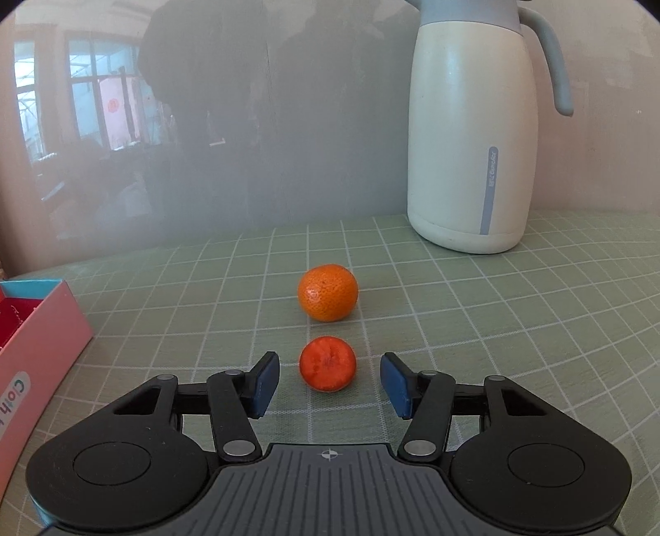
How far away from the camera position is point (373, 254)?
287 millimetres

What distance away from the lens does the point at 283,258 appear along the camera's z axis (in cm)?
29.1

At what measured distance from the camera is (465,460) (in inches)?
2.10

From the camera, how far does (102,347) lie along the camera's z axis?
0.661 feet

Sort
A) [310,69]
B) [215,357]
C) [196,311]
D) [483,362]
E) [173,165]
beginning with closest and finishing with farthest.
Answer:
[483,362]
[215,357]
[196,311]
[310,69]
[173,165]

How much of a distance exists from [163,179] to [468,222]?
36.2cm

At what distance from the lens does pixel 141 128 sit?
30.1 cm

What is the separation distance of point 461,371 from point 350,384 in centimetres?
6.7

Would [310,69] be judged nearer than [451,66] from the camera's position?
No

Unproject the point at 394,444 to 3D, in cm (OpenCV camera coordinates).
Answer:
(3.2, 7.9, 13.6)

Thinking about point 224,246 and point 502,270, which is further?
point 224,246

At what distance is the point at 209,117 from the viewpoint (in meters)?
0.307

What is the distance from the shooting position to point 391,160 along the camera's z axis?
13.70 inches

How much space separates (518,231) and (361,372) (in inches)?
8.46

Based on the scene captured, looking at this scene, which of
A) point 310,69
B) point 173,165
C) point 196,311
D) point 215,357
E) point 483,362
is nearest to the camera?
point 483,362

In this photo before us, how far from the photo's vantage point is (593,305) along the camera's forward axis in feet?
0.633

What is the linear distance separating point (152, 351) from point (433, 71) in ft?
1.049

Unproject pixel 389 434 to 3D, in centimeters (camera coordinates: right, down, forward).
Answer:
(3.0, 7.6, 14.1)

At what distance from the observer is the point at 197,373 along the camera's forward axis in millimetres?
181

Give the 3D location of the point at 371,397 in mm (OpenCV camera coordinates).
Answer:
(23, 62, 161)

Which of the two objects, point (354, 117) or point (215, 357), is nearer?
point (215, 357)

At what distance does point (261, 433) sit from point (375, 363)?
7.9cm

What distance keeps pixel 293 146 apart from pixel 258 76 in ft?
0.317
